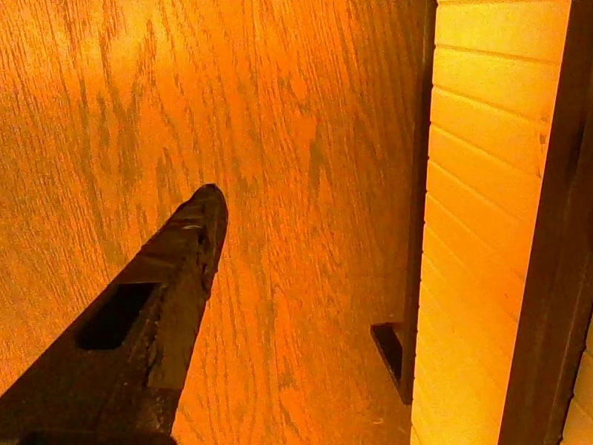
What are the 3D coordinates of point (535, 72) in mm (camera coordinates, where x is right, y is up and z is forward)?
(86, 54, 163)

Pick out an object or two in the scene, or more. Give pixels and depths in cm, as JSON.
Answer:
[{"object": "wooden floor", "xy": [110, 115], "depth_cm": 36.5}]

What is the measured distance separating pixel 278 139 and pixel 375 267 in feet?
0.502

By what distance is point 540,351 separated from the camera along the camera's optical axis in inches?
5.89

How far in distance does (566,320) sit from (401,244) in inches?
12.20

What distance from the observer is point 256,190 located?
403 mm

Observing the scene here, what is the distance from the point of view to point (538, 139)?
0.545 ft

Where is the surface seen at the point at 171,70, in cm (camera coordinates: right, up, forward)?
(-8.8, 10.9, 36.0)

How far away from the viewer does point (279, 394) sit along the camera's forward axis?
0.488 m

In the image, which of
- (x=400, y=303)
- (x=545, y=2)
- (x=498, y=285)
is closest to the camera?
(x=545, y=2)

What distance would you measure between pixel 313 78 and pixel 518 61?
221 millimetres

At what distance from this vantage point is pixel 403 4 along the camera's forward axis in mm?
366

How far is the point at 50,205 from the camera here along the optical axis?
1.254 ft

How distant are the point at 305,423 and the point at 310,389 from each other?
4.6 centimetres

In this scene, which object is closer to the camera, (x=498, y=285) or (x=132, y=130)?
(x=498, y=285)

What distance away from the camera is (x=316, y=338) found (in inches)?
18.47

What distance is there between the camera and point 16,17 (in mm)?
334

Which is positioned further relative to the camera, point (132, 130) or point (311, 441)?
point (311, 441)
